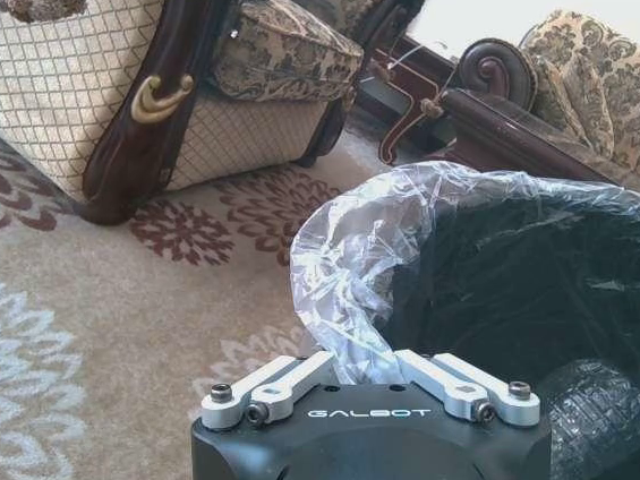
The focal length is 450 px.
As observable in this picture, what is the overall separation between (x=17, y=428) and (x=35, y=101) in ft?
1.666

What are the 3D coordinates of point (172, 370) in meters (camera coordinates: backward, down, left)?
(-0.654, 0.191, 0.215)

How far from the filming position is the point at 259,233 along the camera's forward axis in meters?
1.065

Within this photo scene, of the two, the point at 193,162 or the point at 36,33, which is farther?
the point at 193,162

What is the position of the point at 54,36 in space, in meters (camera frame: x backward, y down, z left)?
(-0.714, -0.322, 0.419)

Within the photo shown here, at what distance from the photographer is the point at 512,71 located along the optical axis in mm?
1624

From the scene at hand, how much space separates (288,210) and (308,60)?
41.5 cm

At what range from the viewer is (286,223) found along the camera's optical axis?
1164 millimetres

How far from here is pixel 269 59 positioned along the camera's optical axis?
849 mm

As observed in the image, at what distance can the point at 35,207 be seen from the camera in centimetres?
79.7

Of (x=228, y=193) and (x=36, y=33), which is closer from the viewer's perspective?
(x=36, y=33)

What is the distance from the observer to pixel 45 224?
773 mm

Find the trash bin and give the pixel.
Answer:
(534, 294)

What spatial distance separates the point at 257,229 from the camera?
1.079 metres

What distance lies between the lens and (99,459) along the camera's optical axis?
0.513m

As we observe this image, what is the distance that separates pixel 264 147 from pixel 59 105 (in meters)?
0.547

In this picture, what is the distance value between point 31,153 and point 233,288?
412 mm

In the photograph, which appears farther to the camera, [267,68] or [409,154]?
[409,154]
